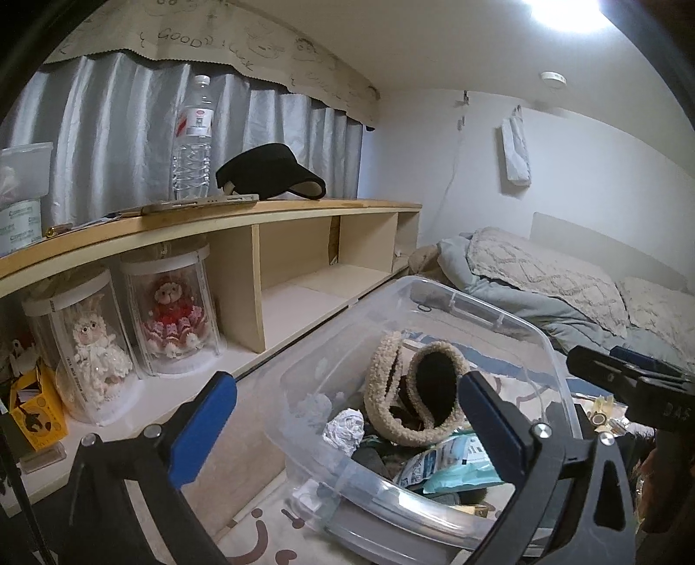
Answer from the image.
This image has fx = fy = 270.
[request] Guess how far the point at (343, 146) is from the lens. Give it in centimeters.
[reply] Around 102.5 centimeters
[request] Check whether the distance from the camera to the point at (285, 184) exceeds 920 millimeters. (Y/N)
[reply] N
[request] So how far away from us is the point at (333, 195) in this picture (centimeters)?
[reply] Around 106.6 centimeters
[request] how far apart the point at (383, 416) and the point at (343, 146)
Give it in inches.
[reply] Around 42.7 inches
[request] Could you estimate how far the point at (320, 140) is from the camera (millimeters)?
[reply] Around 918 millimeters
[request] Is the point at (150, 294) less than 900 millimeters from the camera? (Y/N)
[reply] Y
